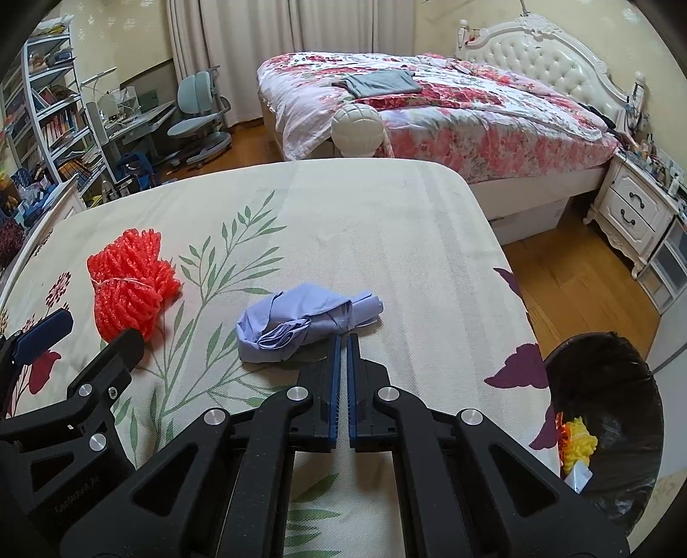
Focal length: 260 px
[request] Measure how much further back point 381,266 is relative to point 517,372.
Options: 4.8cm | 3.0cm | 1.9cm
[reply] 4.8cm
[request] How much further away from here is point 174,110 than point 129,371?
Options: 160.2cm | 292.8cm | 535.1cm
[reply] 160.2cm
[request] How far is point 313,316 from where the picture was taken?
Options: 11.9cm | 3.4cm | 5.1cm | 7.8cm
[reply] 11.9cm
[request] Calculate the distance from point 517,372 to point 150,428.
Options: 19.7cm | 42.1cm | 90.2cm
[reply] 19.7cm
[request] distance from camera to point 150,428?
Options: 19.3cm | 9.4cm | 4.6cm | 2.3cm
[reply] 9.4cm
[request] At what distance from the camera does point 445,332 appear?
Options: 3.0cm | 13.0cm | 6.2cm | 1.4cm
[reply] 13.0cm
